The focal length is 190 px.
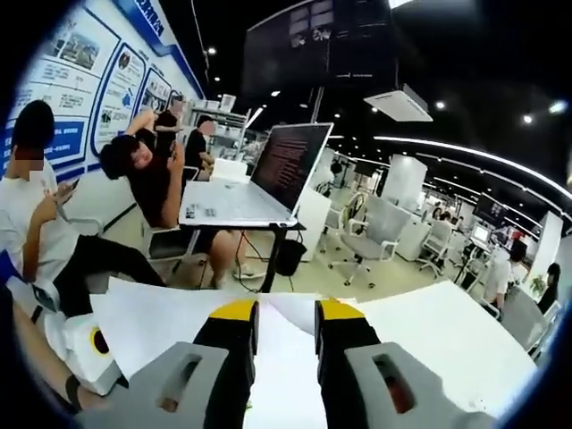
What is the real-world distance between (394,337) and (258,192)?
1.777 ft

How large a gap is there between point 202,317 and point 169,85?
3.291 m

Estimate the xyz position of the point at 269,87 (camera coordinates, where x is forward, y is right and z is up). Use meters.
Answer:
(0.521, -0.056, 0.434)

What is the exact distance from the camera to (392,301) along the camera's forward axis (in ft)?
1.376

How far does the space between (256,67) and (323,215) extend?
1.568m

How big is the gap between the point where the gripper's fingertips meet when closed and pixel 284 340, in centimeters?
21.7

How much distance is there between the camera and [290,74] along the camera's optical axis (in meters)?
0.444

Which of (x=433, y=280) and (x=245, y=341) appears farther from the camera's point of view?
(x=433, y=280)

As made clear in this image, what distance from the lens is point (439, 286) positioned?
516 mm

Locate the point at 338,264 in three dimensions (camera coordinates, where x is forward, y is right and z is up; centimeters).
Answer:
(212.9, 61.5, -57.0)

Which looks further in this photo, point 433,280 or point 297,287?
point 433,280

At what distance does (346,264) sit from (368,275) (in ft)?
1.045

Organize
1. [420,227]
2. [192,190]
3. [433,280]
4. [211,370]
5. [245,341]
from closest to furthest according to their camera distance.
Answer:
[211,370] → [245,341] → [192,190] → [433,280] → [420,227]

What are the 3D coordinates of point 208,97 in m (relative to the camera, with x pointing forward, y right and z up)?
(4.152, -2.155, 3.309)

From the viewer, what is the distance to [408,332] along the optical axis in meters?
0.307

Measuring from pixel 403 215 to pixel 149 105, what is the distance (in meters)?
3.438

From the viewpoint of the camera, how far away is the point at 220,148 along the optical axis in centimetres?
404.1

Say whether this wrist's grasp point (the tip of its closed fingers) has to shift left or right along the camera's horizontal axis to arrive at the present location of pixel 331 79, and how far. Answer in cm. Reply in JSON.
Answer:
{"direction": "right", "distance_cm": 10.1}

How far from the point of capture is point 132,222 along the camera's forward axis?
68.77 inches

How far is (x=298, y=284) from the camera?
1646 millimetres

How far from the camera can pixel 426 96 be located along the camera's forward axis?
1.809 m

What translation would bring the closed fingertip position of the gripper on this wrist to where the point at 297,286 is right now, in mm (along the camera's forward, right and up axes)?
(1497, 87, -573)

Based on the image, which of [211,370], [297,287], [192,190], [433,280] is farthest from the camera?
[433,280]

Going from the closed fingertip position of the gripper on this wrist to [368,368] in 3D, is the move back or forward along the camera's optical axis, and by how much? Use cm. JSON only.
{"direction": "back", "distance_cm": 8.5}

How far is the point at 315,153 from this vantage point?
418 mm

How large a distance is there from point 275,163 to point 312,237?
4.876ft

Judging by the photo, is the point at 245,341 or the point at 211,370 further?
the point at 245,341
